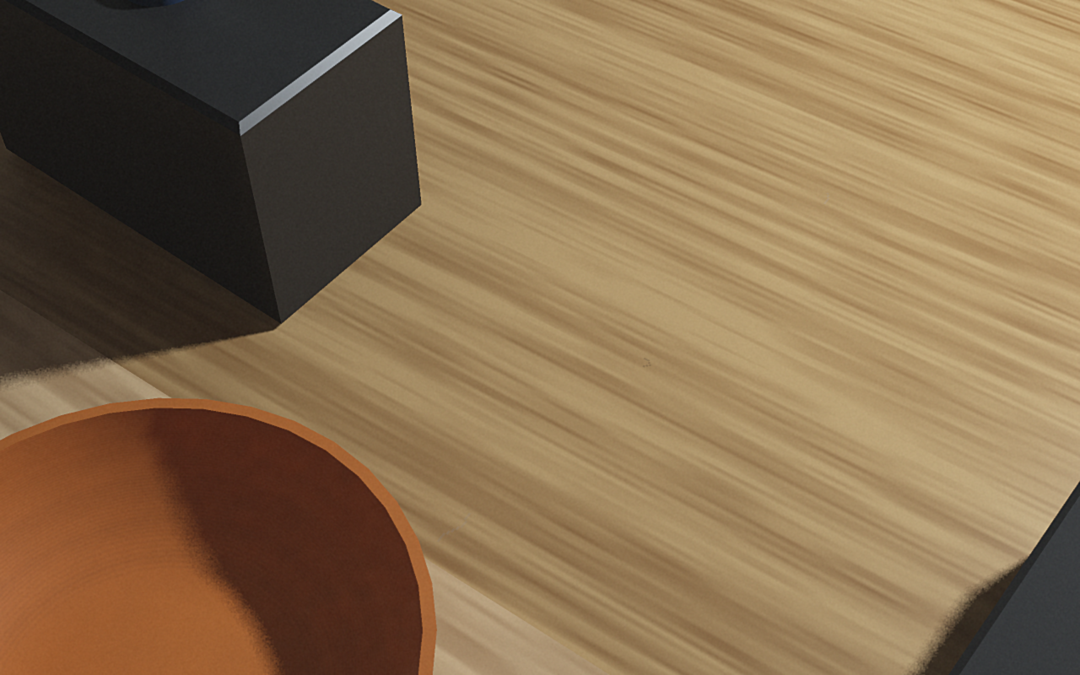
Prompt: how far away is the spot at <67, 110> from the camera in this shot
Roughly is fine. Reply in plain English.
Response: It's 426 millimeters away.

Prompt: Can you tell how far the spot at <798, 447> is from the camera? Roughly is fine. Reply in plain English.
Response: I'd estimate 395 millimeters.

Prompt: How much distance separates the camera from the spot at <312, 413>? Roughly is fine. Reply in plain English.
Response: That's 405 millimeters.

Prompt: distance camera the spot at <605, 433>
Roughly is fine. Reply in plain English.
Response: Depth: 399 millimeters.

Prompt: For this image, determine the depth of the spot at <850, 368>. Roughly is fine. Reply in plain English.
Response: That's 412 millimeters.

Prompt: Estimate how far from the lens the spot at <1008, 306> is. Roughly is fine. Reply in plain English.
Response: Estimated at 426 millimeters.

